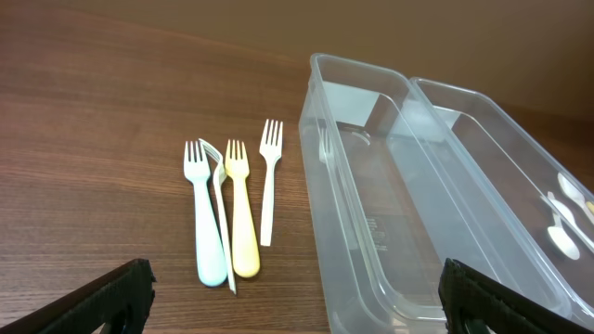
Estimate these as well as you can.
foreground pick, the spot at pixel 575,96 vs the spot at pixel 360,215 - the spot at pixel 360,215
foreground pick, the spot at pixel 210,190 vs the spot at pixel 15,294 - the spot at pixel 15,294
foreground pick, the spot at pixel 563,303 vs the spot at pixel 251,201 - the spot at pixel 563,303
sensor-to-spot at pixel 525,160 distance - 36 cm
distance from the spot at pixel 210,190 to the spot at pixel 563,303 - 28 cm
